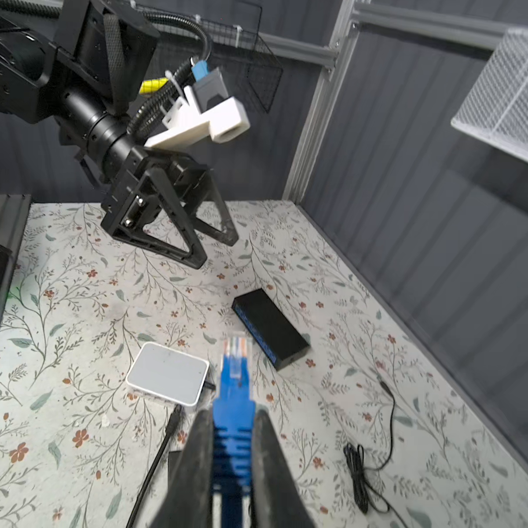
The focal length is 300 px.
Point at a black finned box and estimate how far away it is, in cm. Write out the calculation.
Position in the image: (282, 343)
Edges: (247, 293), (294, 360)
Size in the image = √((294 - 247)² + (360 - 293)²) = 82 px
Actual size ≈ 14.1 cm
Distance = focal length × actual size / size in the image = 300 × 14.1 / 82 = 51.6 cm
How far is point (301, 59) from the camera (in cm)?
71.6
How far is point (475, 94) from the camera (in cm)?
39.2
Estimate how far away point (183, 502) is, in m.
0.059
